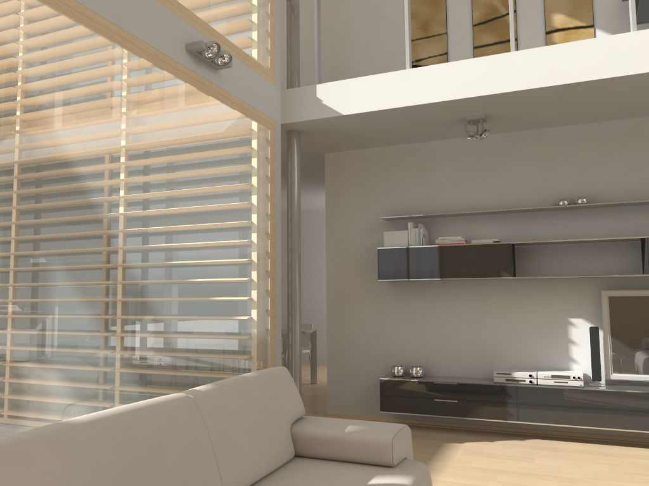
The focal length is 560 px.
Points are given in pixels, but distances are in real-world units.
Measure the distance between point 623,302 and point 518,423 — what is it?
1323 mm

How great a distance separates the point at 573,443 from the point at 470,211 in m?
2.10

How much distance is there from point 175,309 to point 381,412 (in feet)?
9.09

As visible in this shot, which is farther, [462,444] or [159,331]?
[462,444]

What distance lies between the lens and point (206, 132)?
382cm

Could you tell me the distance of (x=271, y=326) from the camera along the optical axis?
453 centimetres

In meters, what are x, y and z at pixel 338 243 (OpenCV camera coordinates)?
(0.15, 0.01, 5.74)

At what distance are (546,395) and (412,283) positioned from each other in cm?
152

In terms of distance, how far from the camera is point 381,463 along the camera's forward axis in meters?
2.60

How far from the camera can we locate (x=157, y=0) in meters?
3.39

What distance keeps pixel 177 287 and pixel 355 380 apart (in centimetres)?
265

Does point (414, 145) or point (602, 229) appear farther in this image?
point (414, 145)

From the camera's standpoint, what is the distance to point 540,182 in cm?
503

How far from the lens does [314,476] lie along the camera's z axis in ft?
8.14

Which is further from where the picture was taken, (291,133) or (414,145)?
(414,145)

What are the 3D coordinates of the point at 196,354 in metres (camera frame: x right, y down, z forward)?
(-0.82, 0.71, 3.60)

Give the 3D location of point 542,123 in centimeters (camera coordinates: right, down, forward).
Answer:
(190, -105, 490)

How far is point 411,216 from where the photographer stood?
5259mm

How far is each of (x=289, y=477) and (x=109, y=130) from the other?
1974mm

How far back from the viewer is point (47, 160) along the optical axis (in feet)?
8.57

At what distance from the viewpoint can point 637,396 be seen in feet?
14.3

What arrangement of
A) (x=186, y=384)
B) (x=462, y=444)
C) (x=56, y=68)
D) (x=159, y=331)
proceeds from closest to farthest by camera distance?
(x=56, y=68) → (x=159, y=331) → (x=186, y=384) → (x=462, y=444)

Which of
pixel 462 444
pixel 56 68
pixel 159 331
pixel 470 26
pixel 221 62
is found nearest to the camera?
pixel 56 68
